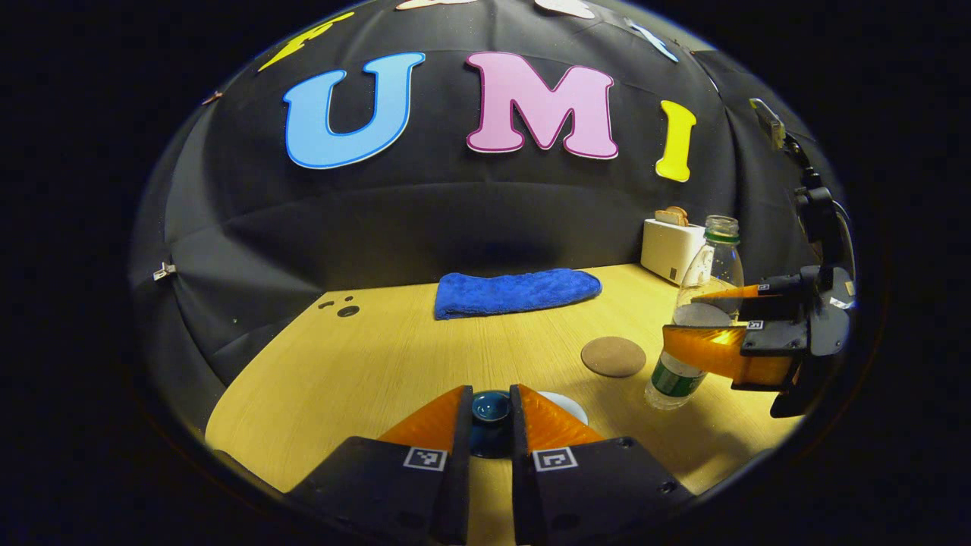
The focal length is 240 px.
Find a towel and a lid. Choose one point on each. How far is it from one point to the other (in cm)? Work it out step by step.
Towel: at (516, 293), depth ≈ 49.5 cm
Lid: at (489, 410), depth ≈ 11.5 cm
Gap in the image plane ≈ 8.1 cm
Depth gap = 49.5 - 11.5 = 38.0 cm
Straight-line distance = √(gap in the image plane² + depth gap²) = √(8.1² + 38.0²) = 38.9 cm
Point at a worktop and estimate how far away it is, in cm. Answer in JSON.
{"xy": [365, 364], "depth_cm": 31.1}
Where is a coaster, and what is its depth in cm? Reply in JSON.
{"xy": [613, 356], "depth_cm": 28.6}
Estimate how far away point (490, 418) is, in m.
0.109
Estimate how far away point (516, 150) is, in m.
0.422
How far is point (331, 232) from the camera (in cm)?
46.6
